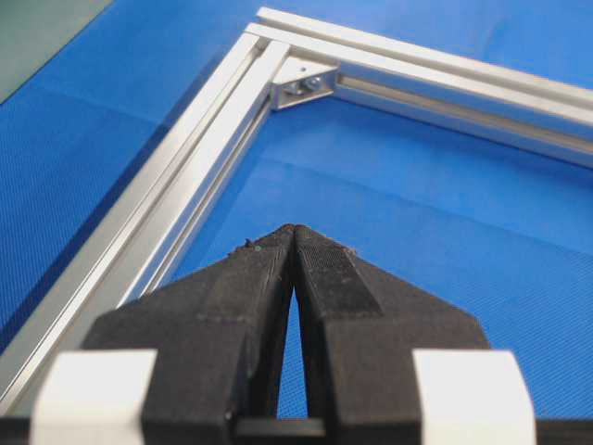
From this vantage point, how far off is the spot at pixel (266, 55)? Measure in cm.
33.2
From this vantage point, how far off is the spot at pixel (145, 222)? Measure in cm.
25.4
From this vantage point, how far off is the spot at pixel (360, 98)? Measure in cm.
34.4
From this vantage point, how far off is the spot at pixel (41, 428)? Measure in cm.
6.3
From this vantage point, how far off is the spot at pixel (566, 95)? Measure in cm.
32.0
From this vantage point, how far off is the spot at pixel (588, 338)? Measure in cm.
25.5
